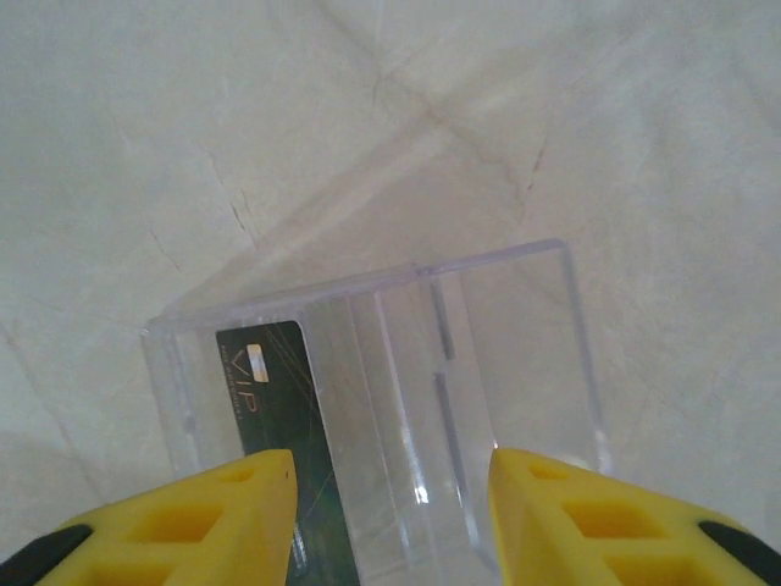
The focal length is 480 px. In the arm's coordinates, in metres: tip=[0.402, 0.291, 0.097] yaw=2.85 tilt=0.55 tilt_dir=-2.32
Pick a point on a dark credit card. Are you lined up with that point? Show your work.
Dark credit card: pixel (266, 369)
Going straight down, the gripper lands at: (333, 400)
Error right in the picture ~ -0.023 m
Error up in the picture ~ 0.015 m
Picture right, in the arm's axes = (cos(yaw), sin(yaw)) = (cos(2.85), sin(2.85)) = (-0.958, 0.287)
Picture up, in the arm's axes = (-sin(yaw), cos(yaw)) = (-0.287, -0.958)
Move = error right * picture right + error up * picture up = -0.023 * (-0.958, 0.287) + 0.015 * (-0.287, -0.958) = (0.018, -0.021) m
Target = tip + move = (0.402, 0.291) + (0.018, -0.021) = (0.420, 0.270) m
Length of the move = sqrt(0.018**2 + (-0.021)**2) = 0.028 m
Lined up (within 0.02 m)? 0.028 >= 0.02, so no
